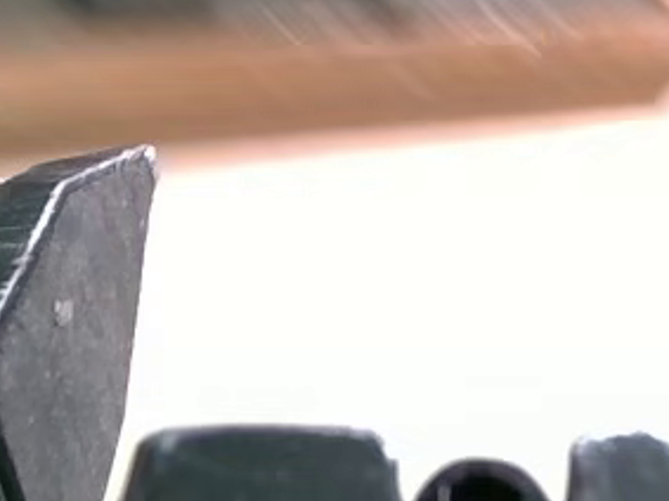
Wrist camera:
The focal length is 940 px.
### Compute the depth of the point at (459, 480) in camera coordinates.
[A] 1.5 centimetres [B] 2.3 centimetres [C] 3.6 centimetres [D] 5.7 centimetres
D

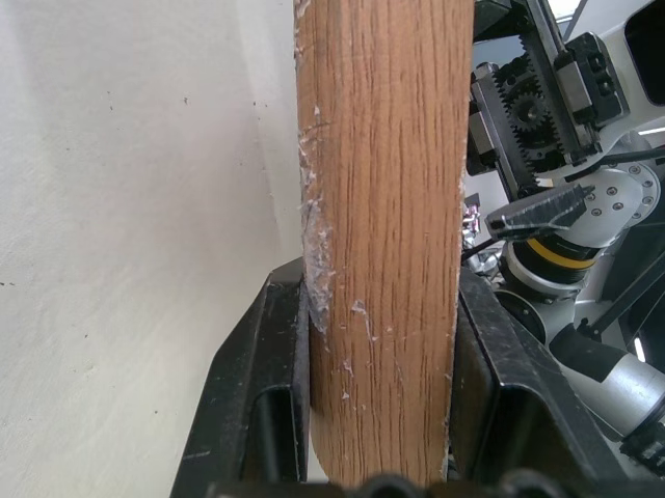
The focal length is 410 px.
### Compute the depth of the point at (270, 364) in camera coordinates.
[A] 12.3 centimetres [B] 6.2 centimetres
B

